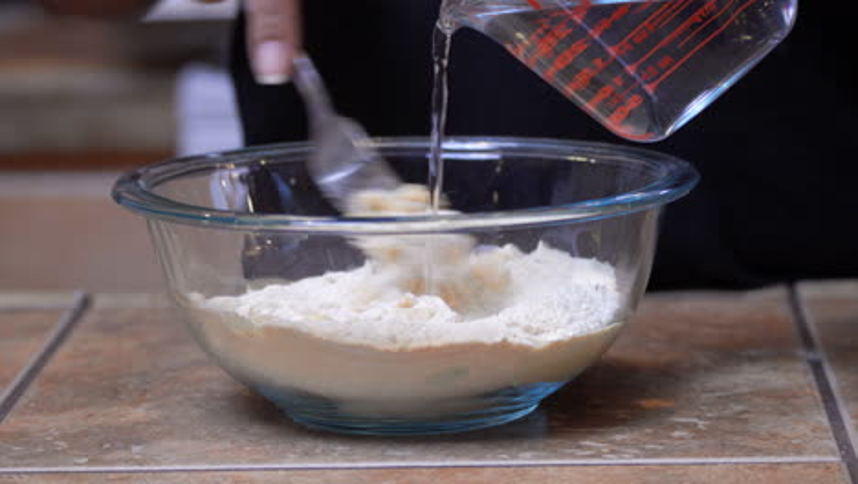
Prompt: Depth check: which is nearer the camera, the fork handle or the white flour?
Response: the white flour

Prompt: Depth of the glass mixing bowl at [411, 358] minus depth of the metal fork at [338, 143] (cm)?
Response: -16 cm

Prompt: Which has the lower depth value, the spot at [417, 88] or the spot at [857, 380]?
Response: the spot at [857, 380]

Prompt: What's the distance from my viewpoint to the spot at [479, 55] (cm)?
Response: 112 cm

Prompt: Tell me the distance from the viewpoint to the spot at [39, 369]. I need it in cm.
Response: 93 cm

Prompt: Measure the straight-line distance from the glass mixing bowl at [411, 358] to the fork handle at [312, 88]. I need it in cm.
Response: 22 cm

